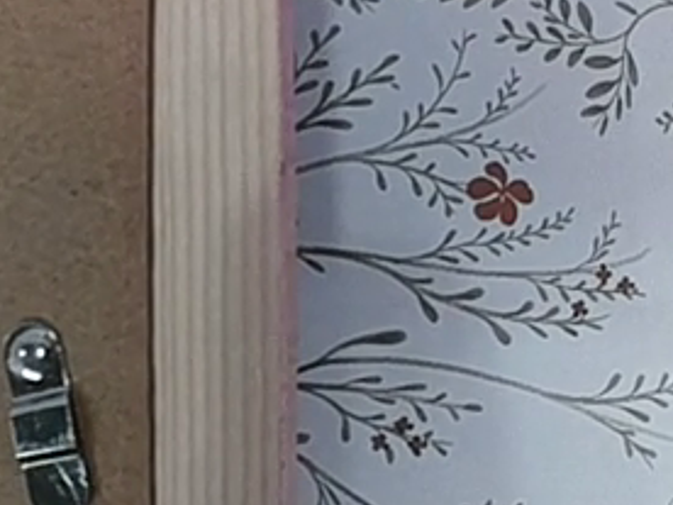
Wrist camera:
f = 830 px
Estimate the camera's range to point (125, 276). 0.134 metres.
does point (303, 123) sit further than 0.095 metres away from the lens Yes.
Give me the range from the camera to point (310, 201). 0.182 metres.
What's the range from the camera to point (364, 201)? 0.184 metres.
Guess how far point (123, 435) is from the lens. 0.131 metres.
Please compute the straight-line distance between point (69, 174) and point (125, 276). 0.020 metres.
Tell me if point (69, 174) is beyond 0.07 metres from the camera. Yes.
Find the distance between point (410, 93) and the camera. 0.185 metres.
